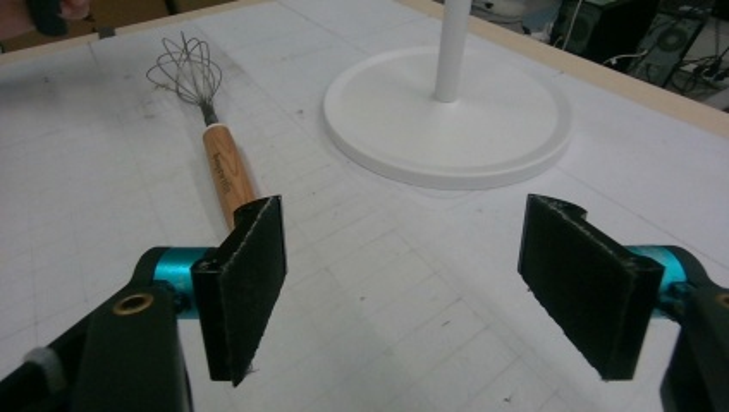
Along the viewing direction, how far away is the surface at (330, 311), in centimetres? The surface at (330, 311) sits about 19.1 centimetres away.
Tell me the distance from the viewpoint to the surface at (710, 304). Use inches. 2.4 inches from the camera.
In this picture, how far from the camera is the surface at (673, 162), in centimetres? Its depth is about 26.3 centimetres.
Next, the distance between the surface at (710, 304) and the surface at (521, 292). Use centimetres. Just about 13.9 centimetres.
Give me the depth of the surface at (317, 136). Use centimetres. It's 30.3 centimetres away.
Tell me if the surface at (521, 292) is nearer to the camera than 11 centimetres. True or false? false
